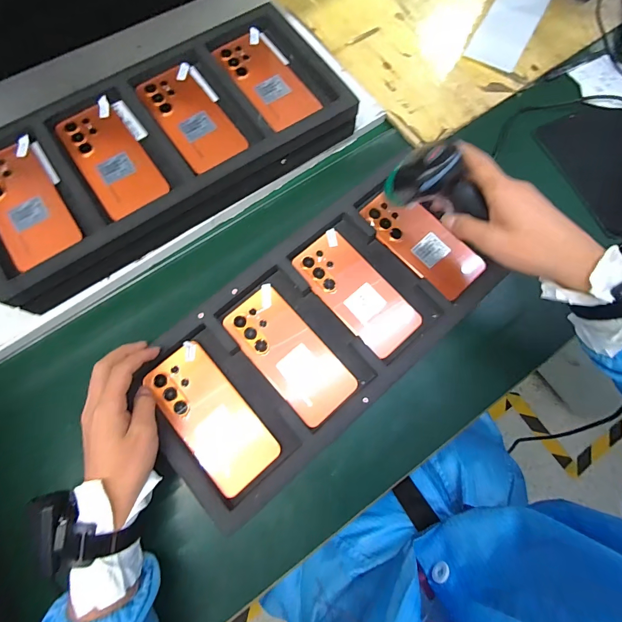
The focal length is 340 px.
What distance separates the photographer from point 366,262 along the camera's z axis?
0.450 metres

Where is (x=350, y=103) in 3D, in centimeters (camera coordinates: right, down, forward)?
(5.2, -27.4, 45.3)

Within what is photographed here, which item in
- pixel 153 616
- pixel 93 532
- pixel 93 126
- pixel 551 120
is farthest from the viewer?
pixel 551 120

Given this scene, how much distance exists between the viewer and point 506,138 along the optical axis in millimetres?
528

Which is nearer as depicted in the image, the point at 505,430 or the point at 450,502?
the point at 450,502

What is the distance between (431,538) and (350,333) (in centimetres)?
24.1

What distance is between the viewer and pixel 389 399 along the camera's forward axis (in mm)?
411

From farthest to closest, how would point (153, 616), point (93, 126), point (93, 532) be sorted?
point (93, 126)
point (153, 616)
point (93, 532)

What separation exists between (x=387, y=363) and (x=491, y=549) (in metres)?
0.201

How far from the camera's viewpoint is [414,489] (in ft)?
1.561

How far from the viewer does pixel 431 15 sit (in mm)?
584

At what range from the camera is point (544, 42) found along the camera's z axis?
56.5cm

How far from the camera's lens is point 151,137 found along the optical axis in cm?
44.4

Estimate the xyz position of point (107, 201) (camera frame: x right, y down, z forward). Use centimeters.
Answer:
(-24.4, -13.1, 41.3)

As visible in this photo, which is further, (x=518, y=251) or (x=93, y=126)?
(x=93, y=126)

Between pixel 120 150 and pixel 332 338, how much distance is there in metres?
0.357

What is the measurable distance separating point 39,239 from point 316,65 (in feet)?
1.372

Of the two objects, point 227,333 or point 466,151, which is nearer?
point 466,151

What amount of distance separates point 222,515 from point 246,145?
0.431 m

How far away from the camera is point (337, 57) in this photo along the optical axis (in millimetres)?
558

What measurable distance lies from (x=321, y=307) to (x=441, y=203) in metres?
0.186

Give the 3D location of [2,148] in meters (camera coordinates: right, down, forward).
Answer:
(-0.390, -0.206, 0.435)

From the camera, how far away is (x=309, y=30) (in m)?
0.570
